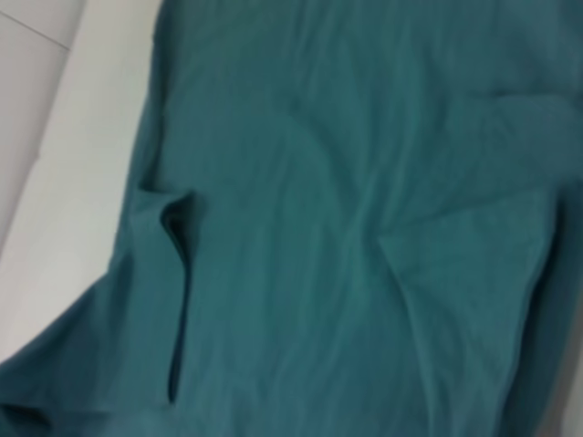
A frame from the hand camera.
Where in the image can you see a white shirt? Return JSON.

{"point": null}

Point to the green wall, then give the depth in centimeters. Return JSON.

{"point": null, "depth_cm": null}

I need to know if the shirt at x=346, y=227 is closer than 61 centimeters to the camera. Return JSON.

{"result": true}

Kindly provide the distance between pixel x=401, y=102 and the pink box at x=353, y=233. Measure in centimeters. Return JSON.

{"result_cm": null}

